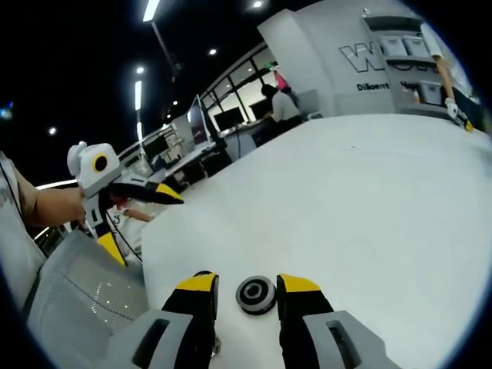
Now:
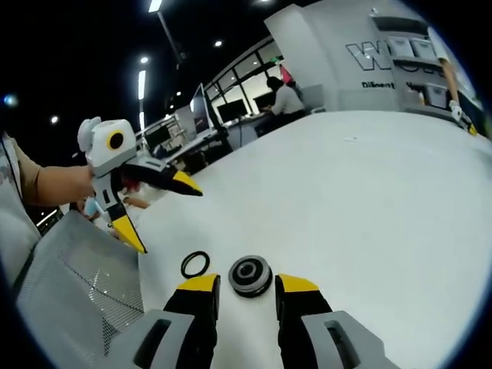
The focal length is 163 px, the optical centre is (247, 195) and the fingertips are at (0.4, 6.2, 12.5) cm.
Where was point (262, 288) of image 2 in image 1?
[268, 307]
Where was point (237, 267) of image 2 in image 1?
[244, 287]
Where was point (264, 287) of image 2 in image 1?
[270, 306]
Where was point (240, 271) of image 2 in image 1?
[246, 292]
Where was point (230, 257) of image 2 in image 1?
[235, 276]
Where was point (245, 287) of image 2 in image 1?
[252, 306]
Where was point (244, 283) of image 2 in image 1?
[251, 303]
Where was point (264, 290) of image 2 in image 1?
[270, 308]
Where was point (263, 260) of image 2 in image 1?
[268, 280]
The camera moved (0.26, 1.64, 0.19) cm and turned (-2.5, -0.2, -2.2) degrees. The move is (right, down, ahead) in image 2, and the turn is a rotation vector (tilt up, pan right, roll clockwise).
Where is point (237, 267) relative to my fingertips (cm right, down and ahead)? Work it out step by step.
Same point in image 1: (244, 287)
Lens distortion: too large to triangulate
Depth ≈ 15.5 cm
Right of the camera ≈ -1.0 cm
Down from the camera ≈ 7.3 cm
Offset = (right, down, depth) - fingertips = (-1.0, 7.3, 15.5) - (0.4, 6.2, 12.5) = (-1.4, 1.1, 3.0) cm
Would closing now pinch that exact spot? no
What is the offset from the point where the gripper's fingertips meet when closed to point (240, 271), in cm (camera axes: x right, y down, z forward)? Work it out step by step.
Same point in image 1: (246, 292)
Lens distortion: too large to triangulate
Depth ≈ 14.9 cm
Right of the camera ≈ -0.8 cm
Down from the camera ≈ 7.5 cm
Offset = (right, down, depth) - fingertips = (-0.8, 7.5, 14.9) - (0.4, 6.2, 12.5) = (-1.2, 1.3, 2.4) cm
Would closing now pinch that exact spot? no
